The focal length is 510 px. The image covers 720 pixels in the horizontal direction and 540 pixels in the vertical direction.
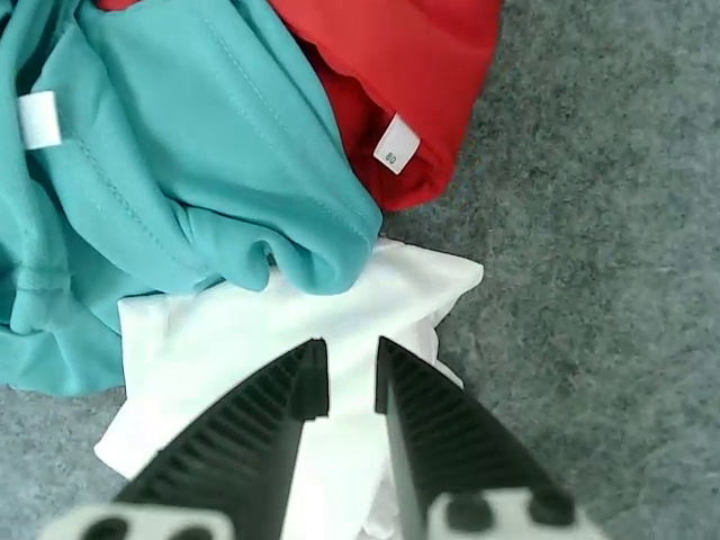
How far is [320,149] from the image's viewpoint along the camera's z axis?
0.441 ft

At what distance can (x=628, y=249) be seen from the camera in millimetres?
200

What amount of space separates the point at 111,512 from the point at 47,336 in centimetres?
10.3

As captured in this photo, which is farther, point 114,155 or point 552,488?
point 114,155

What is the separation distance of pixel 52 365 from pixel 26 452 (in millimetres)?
95

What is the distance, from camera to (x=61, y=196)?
0.12m

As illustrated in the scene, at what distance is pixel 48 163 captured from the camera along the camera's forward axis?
120 mm

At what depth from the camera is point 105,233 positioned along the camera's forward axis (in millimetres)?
129

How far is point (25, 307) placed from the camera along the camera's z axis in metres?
0.12

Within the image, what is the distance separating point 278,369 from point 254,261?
0.04 m

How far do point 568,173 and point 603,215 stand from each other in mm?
22

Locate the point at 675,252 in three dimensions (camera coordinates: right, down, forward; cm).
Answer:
(12.7, -0.6, 20.0)

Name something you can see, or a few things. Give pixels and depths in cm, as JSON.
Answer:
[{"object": "rumpled teal shirt", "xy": [169, 145], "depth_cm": 12.7}]

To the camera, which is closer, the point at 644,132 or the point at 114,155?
the point at 114,155

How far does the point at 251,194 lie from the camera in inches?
5.32

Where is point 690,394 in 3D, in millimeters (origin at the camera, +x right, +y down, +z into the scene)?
(148, 55, 223)

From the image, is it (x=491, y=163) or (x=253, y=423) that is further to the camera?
(x=491, y=163)

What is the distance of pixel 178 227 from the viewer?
0.13 m
